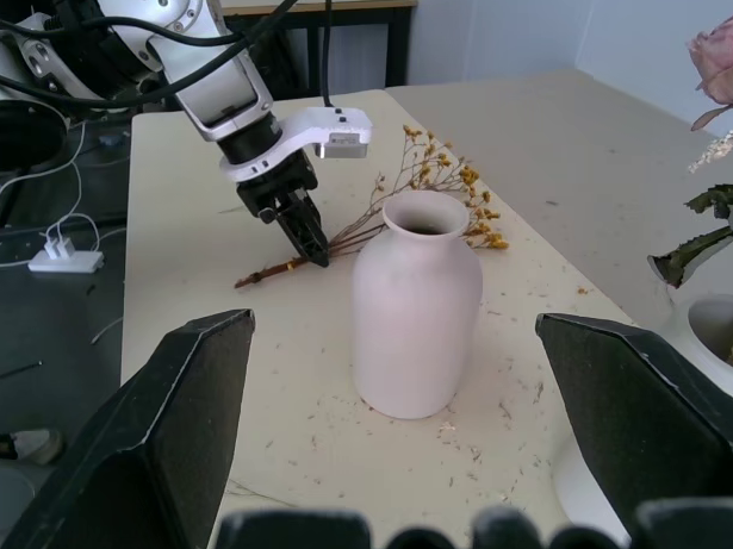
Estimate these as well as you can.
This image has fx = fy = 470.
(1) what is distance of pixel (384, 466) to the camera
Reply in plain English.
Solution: Relative to the camera, pixel (384, 466) sits at a depth of 28.2 centimeters.
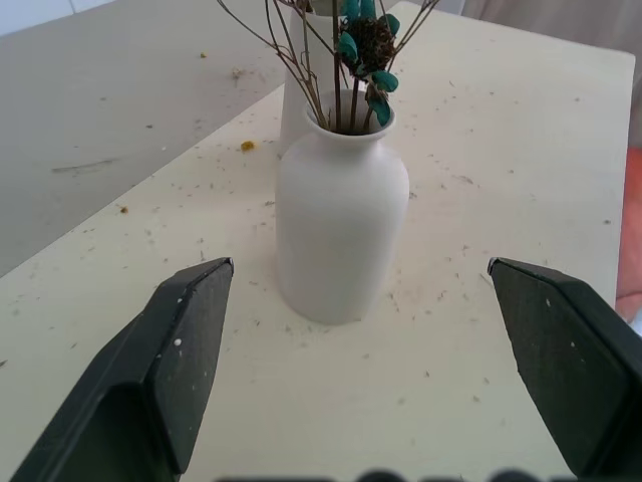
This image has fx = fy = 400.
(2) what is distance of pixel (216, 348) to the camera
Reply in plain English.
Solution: Relative to the camera, pixel (216, 348) sits at a depth of 8.8 centimeters.
